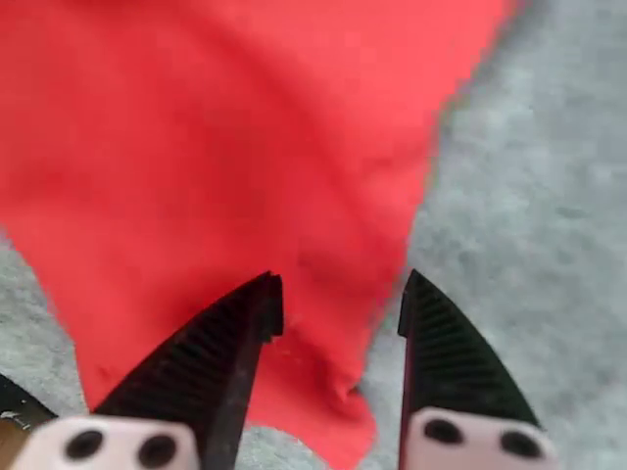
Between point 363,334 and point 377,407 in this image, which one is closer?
point 363,334

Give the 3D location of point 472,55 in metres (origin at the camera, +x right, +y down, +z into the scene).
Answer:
(0.035, -0.037, 0.095)

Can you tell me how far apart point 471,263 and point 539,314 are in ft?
0.100

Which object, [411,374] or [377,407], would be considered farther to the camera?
[377,407]

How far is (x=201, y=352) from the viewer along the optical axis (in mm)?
99

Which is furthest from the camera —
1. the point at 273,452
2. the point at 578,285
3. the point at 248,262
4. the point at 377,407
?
the point at 273,452

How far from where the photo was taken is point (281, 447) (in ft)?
0.752

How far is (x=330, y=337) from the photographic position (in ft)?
0.557

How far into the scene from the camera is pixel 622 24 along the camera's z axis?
0.087 m

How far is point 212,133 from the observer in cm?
12.8

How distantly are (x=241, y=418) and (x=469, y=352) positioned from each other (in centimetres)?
5.4

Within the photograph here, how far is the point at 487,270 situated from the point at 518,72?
0.059m

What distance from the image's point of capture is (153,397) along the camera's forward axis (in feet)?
0.283

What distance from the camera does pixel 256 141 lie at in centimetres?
12.7

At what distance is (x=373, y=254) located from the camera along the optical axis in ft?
0.460

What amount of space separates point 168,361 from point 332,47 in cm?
7.9

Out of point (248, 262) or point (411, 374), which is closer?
point (411, 374)

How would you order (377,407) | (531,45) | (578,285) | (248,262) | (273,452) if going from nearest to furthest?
(531,45) → (578,285) → (248,262) → (377,407) → (273,452)

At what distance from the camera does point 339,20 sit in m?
0.098

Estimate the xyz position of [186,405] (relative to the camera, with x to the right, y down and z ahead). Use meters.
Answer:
(-0.023, 0.034, 0.085)

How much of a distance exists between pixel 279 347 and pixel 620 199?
0.125 metres

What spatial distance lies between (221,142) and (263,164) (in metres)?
0.013

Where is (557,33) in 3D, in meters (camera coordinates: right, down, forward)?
(0.050, -0.039, 0.090)
